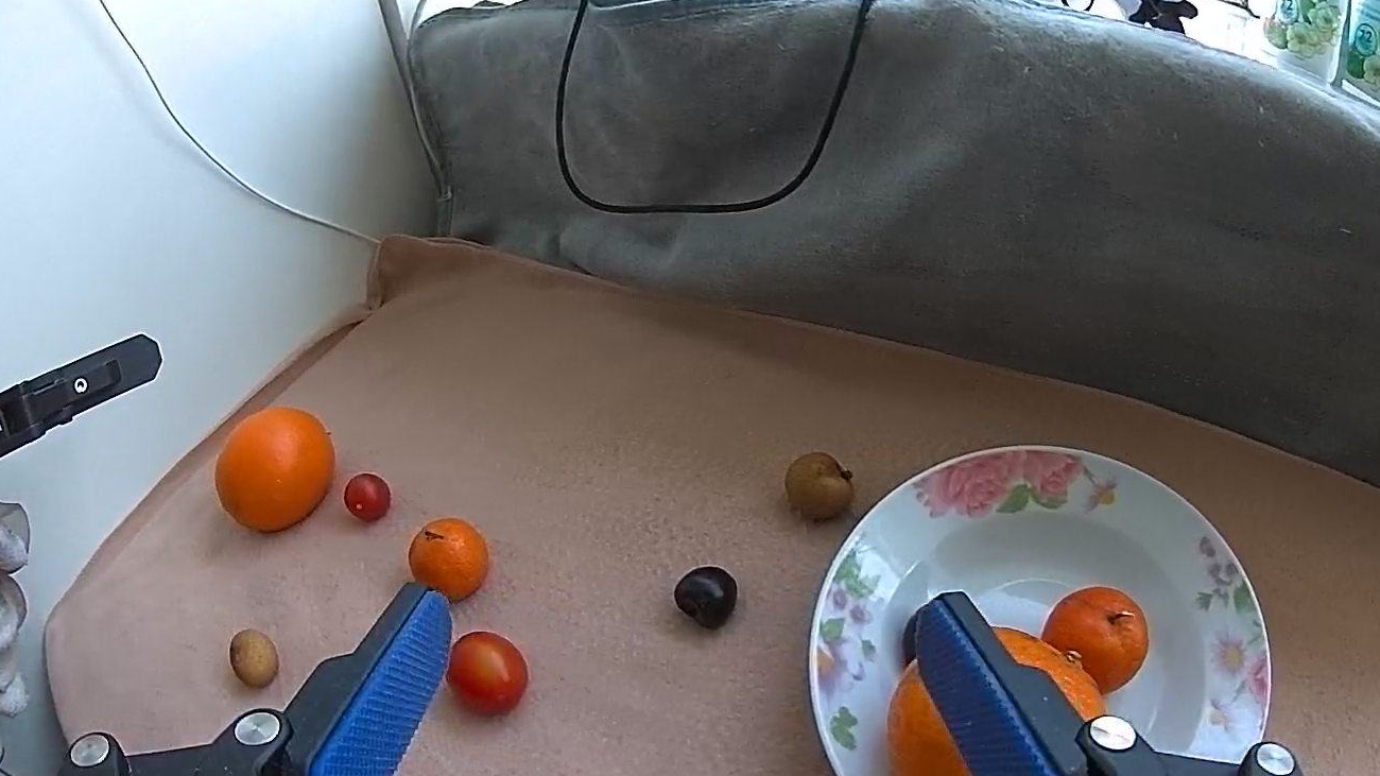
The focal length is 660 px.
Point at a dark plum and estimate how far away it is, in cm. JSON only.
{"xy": [704, 596], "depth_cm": 24.3}
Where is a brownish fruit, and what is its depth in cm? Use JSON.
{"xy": [818, 484], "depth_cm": 26.6}
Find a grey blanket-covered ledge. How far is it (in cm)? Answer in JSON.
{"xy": [994, 153], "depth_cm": 22.9}
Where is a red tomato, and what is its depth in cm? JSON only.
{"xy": [486, 670], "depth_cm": 22.1}
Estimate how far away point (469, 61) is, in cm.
37.7
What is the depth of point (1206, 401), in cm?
24.4
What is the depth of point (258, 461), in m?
0.297
